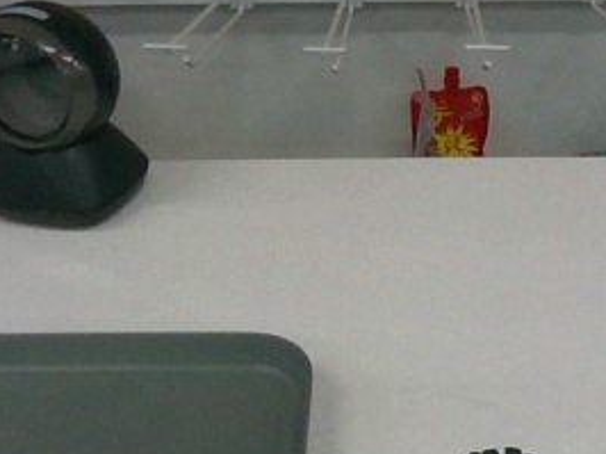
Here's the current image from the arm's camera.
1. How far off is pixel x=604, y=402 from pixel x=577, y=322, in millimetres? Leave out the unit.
69
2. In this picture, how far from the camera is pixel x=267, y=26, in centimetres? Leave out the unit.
109.2
